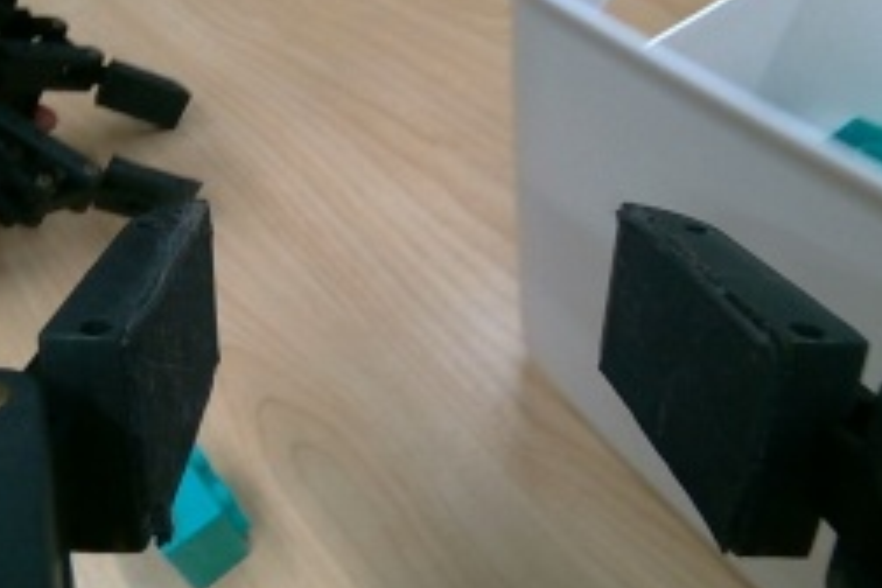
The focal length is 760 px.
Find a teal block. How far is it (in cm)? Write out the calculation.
Pixel: (208, 526)
Opposite edges: (158, 550), (234, 493)
Size in pixels = √((234 - 158)² + (550 - 493)²) = 95 px
Real size ≈ 2.4 cm
Distance = focal length × real size / size in pixels = 760 × 2.4 / 95 = 19.2 cm
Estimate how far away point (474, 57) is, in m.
0.377
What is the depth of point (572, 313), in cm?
19.7
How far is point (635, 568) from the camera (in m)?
0.207
